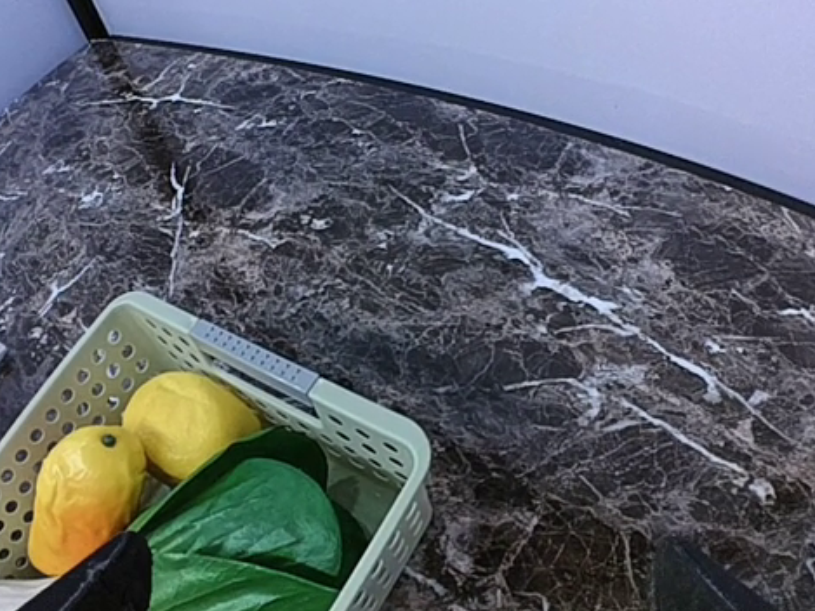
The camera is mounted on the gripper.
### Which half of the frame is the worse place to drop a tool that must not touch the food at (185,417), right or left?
Left

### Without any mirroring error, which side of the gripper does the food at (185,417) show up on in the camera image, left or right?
Left

